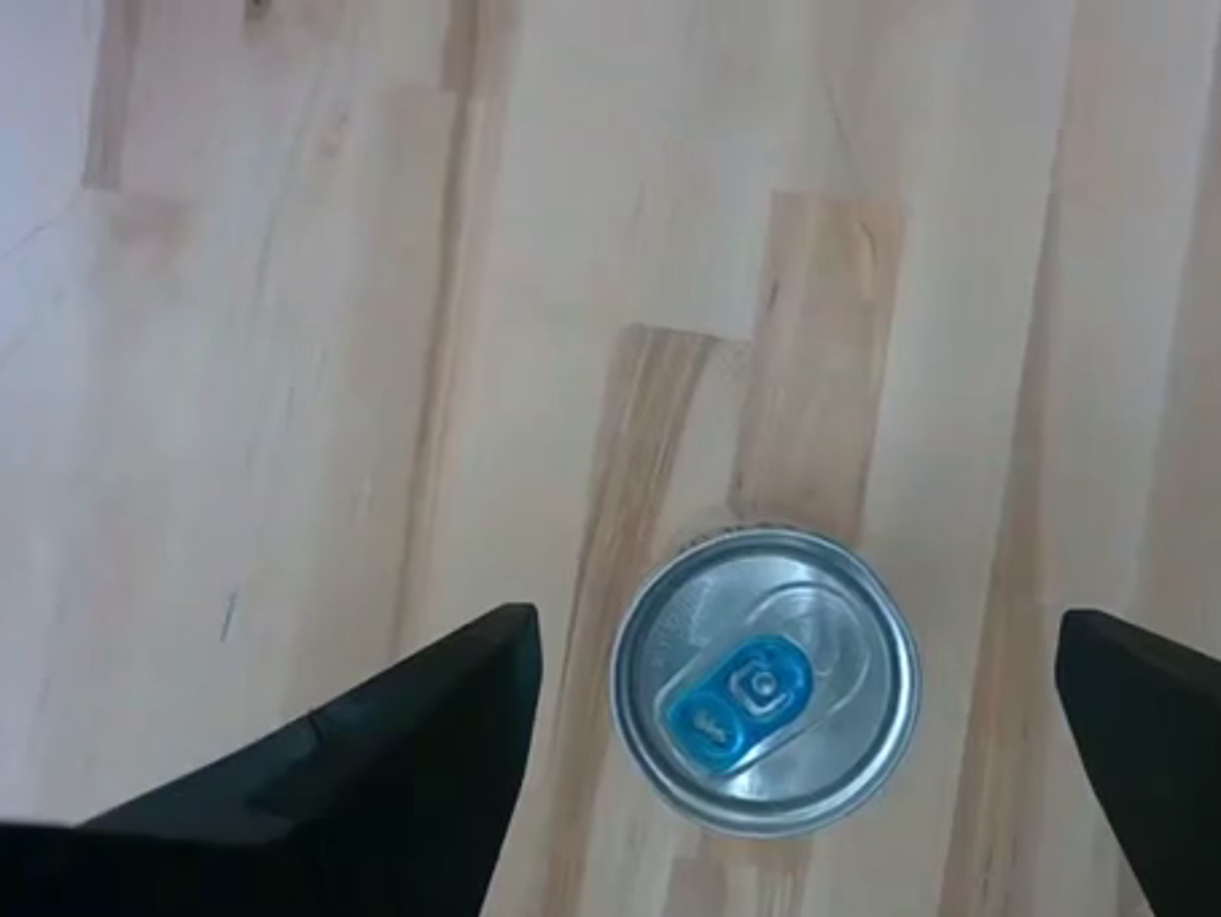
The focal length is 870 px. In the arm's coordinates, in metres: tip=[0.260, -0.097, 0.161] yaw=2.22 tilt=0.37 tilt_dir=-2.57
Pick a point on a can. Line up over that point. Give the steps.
Can: pixel (767, 676)
Going straight down, the gripper lands at: (779, 611)
Error right in the image ≈ -0.002 m
Error up in the image ≈ -0.010 m
Image right, in the arm's axes = (cos(yaw), sin(yaw)) = (cos(2.22), sin(2.22)) = (-0.605, 0.797)
Image up, in the arm's axes = (-sin(yaw), cos(yaw)) = (-0.797, -0.605)
Move = error right · image right + error up · image up = -0.002 · (-0.605, 0.797) + (-0.010) · (-0.797, -0.605) = (0.009, 0.004) m
New position = tip + move = (0.260, -0.097) + (0.009, 0.004) = (0.269, -0.093) m
Distance to move = √(0.009² + 0.004²) = 0.010 m
Lined up already (within 0.02 m)? 0.010 < 0.02, so yes
